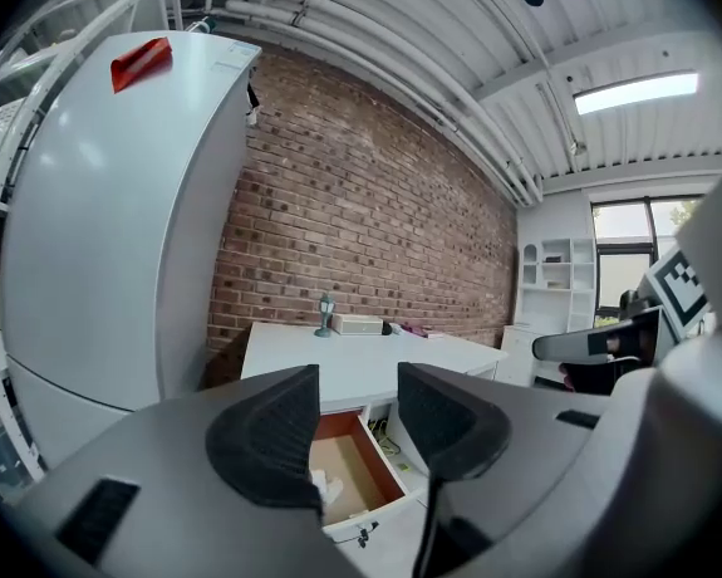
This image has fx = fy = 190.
**Question:** Estimate the distance from the camera to the spot at pixel column 256, row 245.
A. 81 centimetres
B. 265 centimetres
C. 146 centimetres
D. 481 centimetres
**Answer:** A.

**Question:** Could you check if the spot at pixel column 457, row 179 is closer to the camera than 370 centimetres?
A. No
B. Yes
**Answer:** B.

**Question:** farther from camera: the spot at pixel column 433, row 143 or the spot at pixel column 509, row 185?
A. the spot at pixel column 509, row 185
B. the spot at pixel column 433, row 143
**Answer:** A.

**Question:** From this vantage point, how far off is the spot at pixel column 398, row 182?
A. 66 centimetres
B. 119 centimetres
**Answer:** B.

**Question:** If I'm looking through this camera, how far away is the spot at pixel column 417, row 125?
A. 76 centimetres
B. 46 centimetres
C. 28 centimetres
D. 125 centimetres
**Answer:** D.

**Question:** If you measured straight from the spot at pixel column 433, row 143 to the spot at pixel column 509, row 185 with a ruler, what would you get?
A. 209 centimetres
B. 144 centimetres
**Answer:** B.

**Question:** What depth does the camera see the spot at pixel column 397, row 273 at?
A. 123 centimetres
B. 217 centimetres
**Answer:** A.

